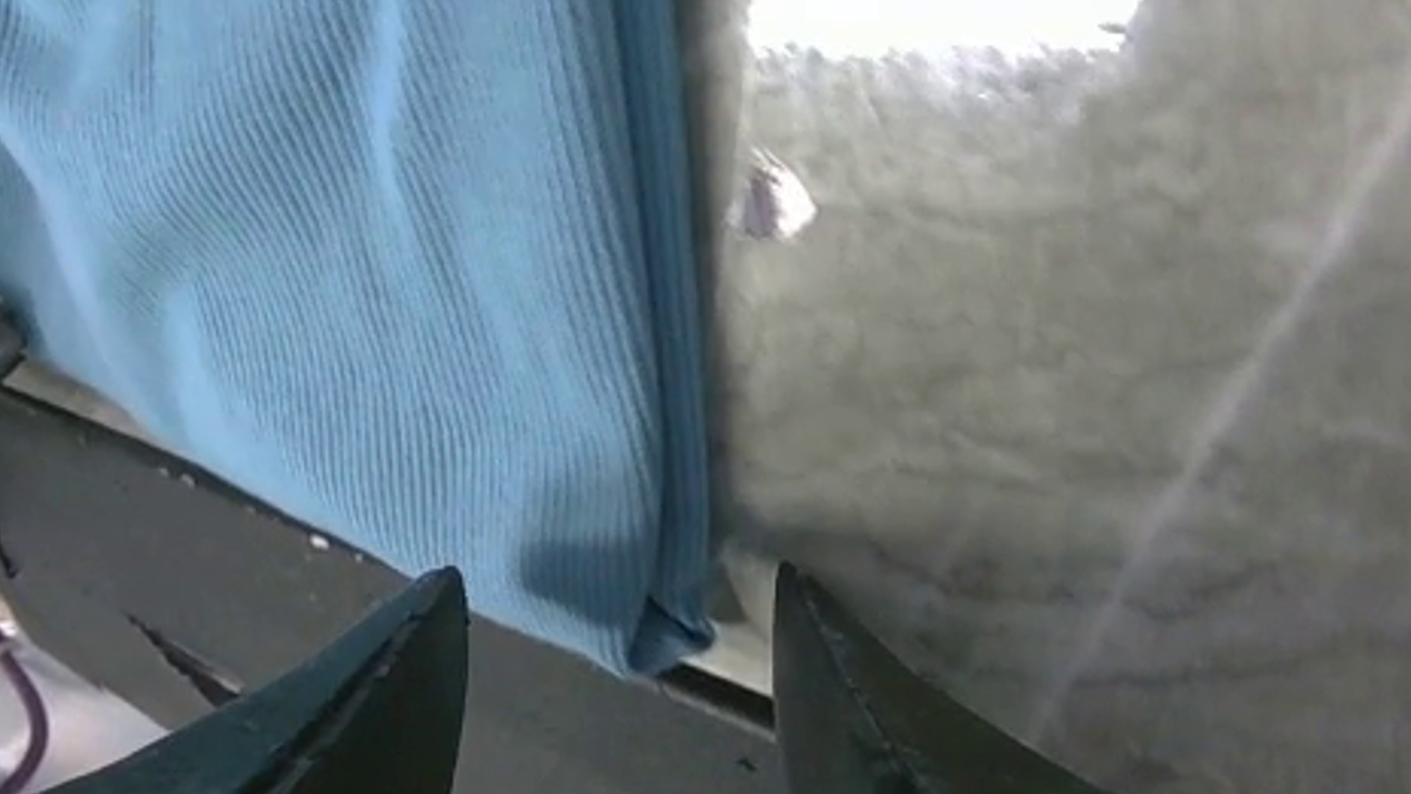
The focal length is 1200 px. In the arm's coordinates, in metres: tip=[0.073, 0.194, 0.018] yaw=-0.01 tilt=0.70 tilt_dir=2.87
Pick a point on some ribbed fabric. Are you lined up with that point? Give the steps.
Ribbed fabric: at (266, 34)
Where the gripper would land if it went straight down: (624, 595)
Gap right in the picture ≈ -0.059 m
Gap up in the picture ≈ 0.056 m
Picture right, in the arm's axes = (cos(yaw), sin(yaw)) = (cos(-0.01), sin(-0.01)) = (1.000, -0.010)
Picture up, in the arm's axes = (-sin(yaw), cos(yaw)) = (0.010, 1.000)
Move = gap right × picture right + gap up × picture up = -0.059 × (1.000, -0.010) + 0.056 × (0.010, 1.000) = (-0.058, 0.057) m
New position = tip + move = (0.073, 0.194) + (-0.058, 0.057) = (0.015, 0.251) m
Length of the move = √((-0.058)² + 0.057²) = 0.081 m
Lined up (within 0.02 m)? 0.081 ≥ 0.02, so no
